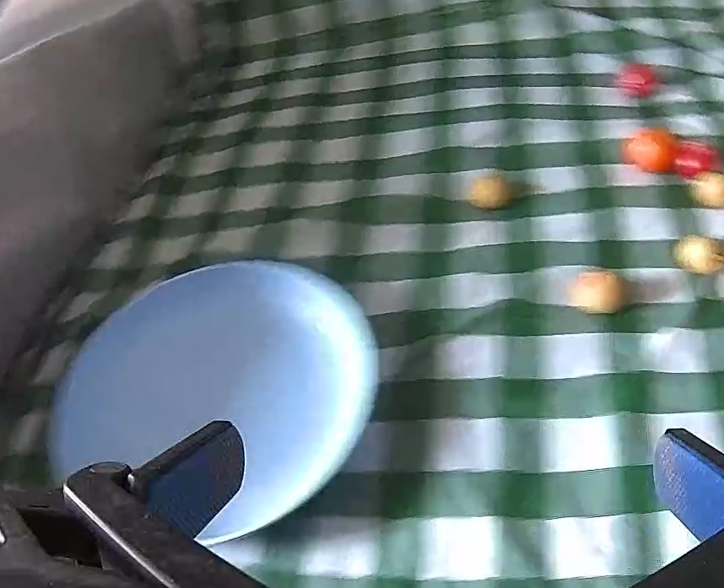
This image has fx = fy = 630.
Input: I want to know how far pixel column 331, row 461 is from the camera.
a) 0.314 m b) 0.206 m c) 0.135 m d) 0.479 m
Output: a
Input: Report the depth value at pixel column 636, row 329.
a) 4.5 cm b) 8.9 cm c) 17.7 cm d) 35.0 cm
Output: d
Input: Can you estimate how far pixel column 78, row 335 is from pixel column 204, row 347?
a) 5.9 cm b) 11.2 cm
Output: b
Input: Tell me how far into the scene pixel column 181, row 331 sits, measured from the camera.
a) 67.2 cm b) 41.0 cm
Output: b
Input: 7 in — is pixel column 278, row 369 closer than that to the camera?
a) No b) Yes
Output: a
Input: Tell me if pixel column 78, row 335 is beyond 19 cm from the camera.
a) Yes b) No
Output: a
